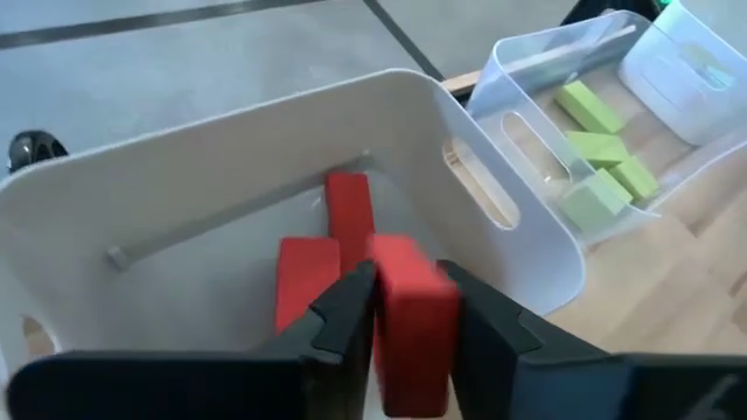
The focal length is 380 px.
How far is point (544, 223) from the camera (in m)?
0.175
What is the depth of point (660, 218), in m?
0.313
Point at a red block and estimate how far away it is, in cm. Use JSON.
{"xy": [418, 320], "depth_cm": 8.1}
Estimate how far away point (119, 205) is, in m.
0.154
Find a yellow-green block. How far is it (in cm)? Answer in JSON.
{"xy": [581, 104], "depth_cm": 33.3}
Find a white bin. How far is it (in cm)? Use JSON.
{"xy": [190, 196], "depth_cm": 17.7}
